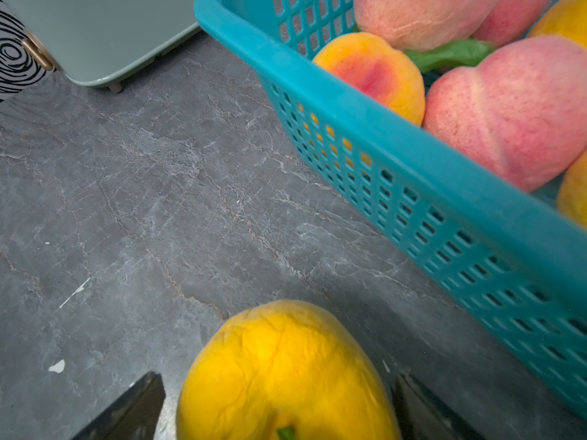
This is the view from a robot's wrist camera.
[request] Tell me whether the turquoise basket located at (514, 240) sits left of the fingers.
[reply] No.
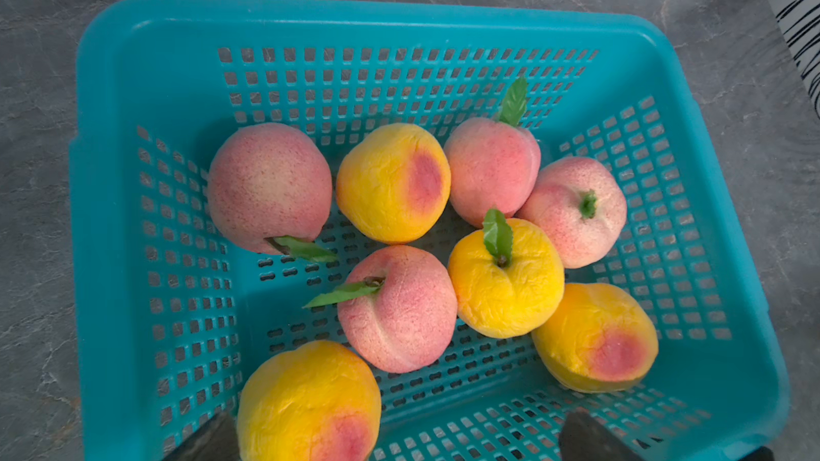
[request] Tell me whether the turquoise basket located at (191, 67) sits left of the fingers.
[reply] Yes.
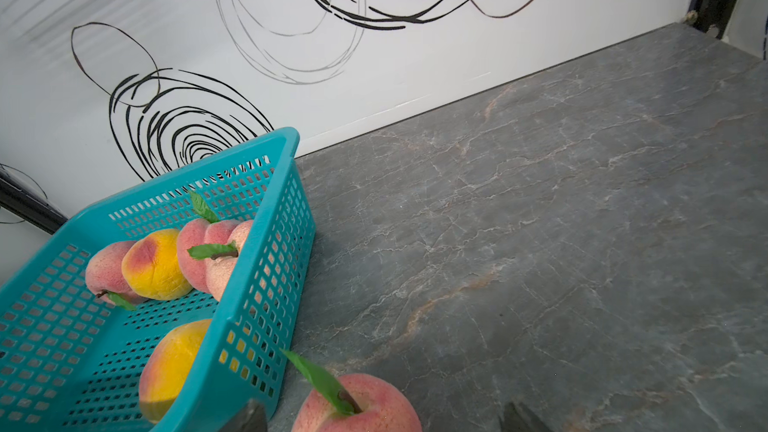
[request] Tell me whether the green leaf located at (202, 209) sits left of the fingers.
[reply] Yes.
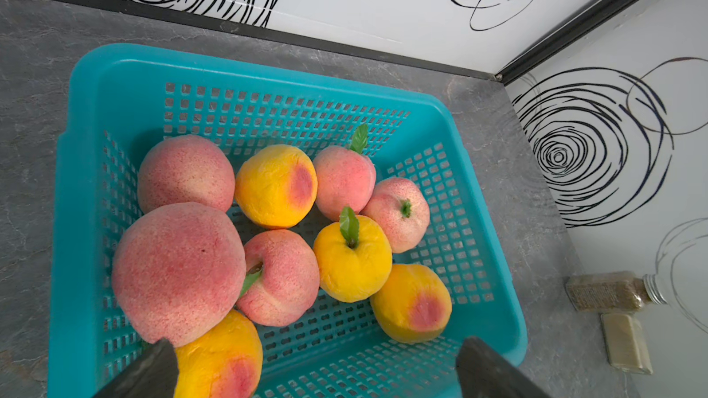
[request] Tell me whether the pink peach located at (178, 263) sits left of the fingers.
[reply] Yes.
